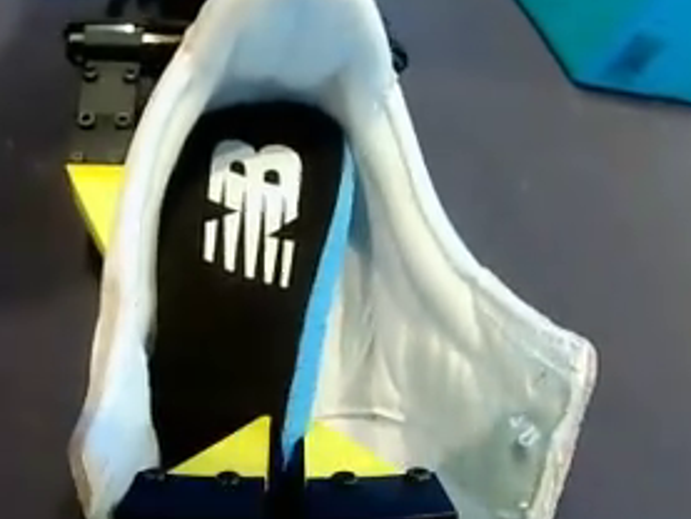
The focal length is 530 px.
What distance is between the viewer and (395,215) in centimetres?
13.0

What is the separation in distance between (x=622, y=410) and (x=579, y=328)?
0.048 meters

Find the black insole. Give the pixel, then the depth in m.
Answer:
(248, 235), 0.126 m

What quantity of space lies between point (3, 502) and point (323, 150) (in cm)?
15.7

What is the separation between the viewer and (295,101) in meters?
0.131

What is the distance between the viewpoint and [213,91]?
0.419 ft

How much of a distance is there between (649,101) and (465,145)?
0.232 meters

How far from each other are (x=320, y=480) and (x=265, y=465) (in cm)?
1.2

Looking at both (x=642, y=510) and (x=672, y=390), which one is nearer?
(x=642, y=510)

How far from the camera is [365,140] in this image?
0.134m

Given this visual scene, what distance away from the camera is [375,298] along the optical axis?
140mm

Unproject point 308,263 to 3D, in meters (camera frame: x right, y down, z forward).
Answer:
(-0.009, 0.001, 0.125)

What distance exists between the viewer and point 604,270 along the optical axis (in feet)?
0.881

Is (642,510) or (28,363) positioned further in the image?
(642,510)

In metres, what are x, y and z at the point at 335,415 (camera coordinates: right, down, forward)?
(-0.002, 0.045, 0.147)

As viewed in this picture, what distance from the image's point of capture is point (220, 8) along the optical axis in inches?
4.33

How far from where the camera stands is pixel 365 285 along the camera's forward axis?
141mm

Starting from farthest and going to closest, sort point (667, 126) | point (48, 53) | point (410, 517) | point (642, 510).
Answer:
point (667, 126) > point (48, 53) > point (642, 510) > point (410, 517)
